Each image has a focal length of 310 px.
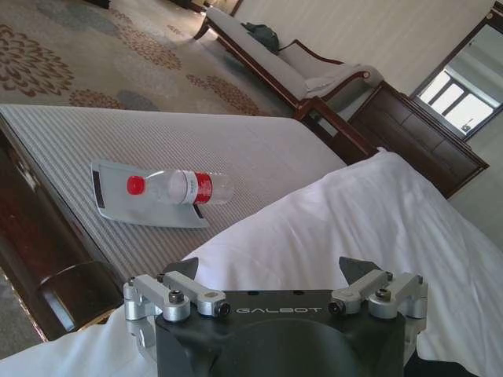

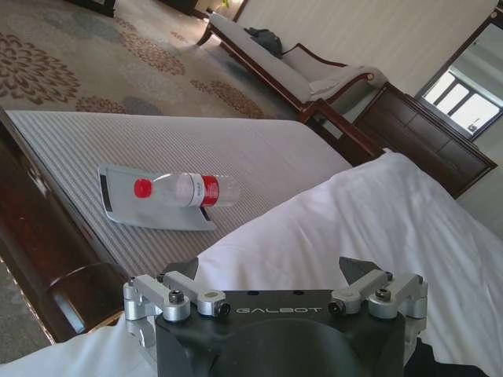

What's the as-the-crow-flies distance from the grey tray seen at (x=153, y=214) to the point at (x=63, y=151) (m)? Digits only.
0.19
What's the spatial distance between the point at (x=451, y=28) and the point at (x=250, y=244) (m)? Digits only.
3.56
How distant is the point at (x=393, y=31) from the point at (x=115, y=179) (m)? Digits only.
3.49
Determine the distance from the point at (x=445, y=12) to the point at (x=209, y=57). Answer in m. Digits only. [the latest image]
2.34
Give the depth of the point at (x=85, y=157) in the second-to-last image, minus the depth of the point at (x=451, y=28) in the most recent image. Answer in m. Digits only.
-2.35
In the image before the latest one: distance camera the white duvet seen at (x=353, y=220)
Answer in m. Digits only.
0.57
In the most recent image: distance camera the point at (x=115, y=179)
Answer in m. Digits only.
0.53
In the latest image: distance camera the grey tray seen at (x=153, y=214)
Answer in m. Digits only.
0.52
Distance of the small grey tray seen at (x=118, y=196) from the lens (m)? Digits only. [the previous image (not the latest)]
0.51
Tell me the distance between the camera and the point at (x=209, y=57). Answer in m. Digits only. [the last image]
3.35
